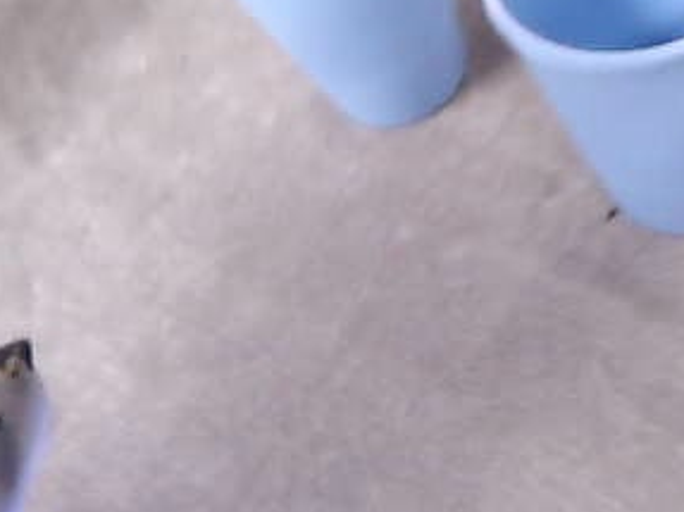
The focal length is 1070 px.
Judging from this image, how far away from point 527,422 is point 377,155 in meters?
0.124

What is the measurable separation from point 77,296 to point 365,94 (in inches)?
5.45

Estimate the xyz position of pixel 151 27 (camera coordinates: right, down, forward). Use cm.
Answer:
(-8.7, -10.5, 49.2)

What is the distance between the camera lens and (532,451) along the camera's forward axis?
0.324 meters

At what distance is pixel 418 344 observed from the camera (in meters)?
0.358

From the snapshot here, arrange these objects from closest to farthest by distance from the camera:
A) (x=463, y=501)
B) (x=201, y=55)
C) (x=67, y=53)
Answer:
(x=463, y=501), (x=201, y=55), (x=67, y=53)

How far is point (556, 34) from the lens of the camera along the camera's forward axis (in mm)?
312

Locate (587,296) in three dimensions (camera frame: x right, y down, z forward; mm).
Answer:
(79, 13, 341)

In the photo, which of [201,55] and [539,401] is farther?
[201,55]

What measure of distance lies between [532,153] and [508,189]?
0.054 ft

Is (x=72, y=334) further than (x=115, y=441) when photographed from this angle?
Yes

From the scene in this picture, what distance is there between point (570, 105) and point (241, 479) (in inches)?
6.44

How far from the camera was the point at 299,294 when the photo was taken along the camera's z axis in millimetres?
387

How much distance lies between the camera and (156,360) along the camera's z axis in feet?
1.302

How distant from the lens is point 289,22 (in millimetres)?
352

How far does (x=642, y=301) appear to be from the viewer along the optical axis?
13.10 inches

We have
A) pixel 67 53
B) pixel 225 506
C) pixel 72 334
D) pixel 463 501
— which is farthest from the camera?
pixel 67 53

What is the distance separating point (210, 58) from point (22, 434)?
357 millimetres

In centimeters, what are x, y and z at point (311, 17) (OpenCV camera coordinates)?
(-1.0, -7.7, 34.5)

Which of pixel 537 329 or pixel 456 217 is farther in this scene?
pixel 456 217

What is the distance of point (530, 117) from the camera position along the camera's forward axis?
0.385 meters

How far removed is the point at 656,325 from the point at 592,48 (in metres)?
0.089

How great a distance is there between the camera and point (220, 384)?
38.1cm
